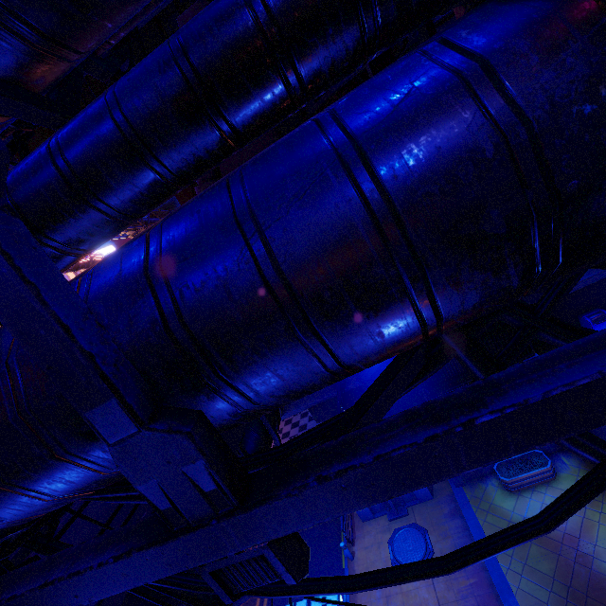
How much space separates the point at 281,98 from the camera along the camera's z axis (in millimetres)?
1832

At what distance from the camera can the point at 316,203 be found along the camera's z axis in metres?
1.19

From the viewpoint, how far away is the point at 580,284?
12.1 m

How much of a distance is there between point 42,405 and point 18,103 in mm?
1823

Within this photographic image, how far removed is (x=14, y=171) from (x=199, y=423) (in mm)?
2130

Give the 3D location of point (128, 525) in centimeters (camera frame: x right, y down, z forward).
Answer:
(-90, 115, 156)

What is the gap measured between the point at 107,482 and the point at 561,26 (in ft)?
10.3

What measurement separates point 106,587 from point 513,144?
2.54 metres

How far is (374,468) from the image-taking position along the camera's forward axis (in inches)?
44.0

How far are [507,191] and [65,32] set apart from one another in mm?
2545

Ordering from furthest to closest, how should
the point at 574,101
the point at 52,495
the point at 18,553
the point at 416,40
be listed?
the point at 416,40 → the point at 18,553 → the point at 52,495 → the point at 574,101

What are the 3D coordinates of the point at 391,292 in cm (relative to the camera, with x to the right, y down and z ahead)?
(35, -4, 121)

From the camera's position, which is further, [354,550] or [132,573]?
[354,550]

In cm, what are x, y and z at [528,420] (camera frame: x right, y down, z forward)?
(75, 39, 101)

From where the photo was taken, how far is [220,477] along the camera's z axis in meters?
1.22

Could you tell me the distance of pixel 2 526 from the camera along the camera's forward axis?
209cm

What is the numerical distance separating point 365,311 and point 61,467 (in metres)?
1.85

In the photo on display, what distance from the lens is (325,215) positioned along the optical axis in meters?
1.17

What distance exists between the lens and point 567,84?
981 millimetres

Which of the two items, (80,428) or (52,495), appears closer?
(80,428)

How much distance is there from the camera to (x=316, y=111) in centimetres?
1360

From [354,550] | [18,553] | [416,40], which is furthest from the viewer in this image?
[354,550]

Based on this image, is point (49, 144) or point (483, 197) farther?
point (49, 144)
